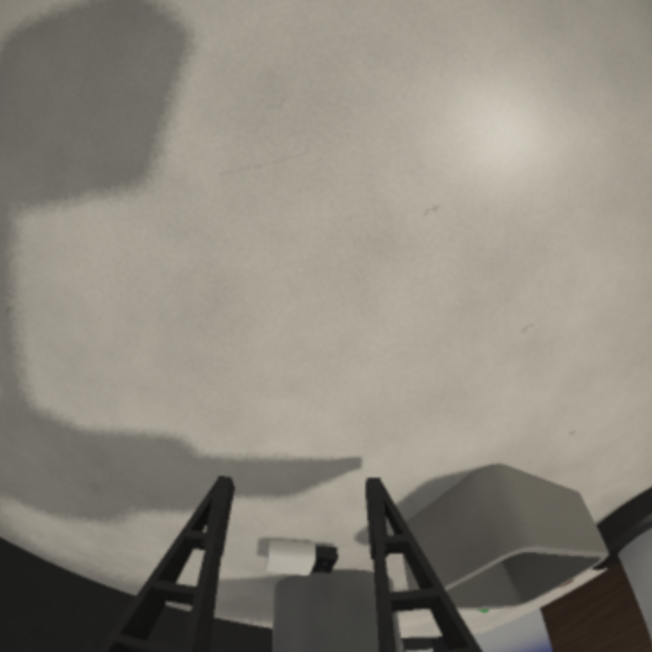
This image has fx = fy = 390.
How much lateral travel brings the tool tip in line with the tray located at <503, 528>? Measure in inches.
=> right by 2.7in
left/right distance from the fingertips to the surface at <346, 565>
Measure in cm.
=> right by 1.9cm
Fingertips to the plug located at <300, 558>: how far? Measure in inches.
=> about 2.4in
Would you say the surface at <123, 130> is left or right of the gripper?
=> left
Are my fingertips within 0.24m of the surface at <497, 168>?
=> yes
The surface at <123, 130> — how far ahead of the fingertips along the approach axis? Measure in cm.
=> about 0.7cm
